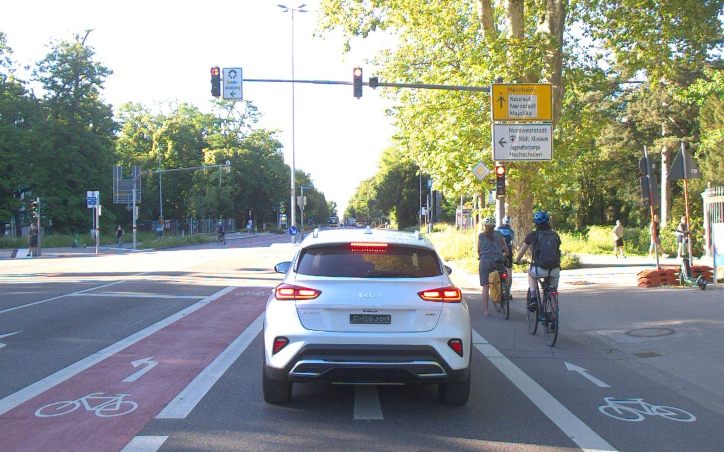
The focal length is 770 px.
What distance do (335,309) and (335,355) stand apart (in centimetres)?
35

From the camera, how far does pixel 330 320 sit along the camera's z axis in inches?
241

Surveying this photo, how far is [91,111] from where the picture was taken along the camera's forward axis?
64.1 m

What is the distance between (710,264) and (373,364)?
1490 centimetres

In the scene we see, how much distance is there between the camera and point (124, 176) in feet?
222

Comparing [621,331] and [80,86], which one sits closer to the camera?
[621,331]

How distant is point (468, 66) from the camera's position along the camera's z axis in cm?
2289

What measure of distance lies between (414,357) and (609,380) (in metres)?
2.94

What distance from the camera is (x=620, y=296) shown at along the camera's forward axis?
15.3 m

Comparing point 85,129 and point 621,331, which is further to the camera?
point 85,129

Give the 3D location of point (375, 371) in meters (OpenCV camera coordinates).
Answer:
(0.11, 1.09, 6.03)

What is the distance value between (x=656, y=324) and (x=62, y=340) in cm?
857

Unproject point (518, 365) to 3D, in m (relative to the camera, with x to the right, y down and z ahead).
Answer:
(1.79, 1.52, 8.70)

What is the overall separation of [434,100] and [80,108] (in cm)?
4352

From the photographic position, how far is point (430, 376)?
608 cm

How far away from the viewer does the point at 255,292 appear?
17.5 meters

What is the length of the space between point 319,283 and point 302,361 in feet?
2.00

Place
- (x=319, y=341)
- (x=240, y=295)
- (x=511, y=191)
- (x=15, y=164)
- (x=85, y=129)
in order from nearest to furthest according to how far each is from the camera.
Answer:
(x=319, y=341), (x=240, y=295), (x=511, y=191), (x=15, y=164), (x=85, y=129)

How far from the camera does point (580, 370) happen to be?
27.7 ft

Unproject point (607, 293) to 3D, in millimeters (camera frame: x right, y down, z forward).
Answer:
(5167, 1363, 15963)

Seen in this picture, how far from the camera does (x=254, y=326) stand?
11698 millimetres

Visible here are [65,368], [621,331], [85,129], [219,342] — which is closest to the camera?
[65,368]

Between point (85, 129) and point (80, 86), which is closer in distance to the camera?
point (80, 86)
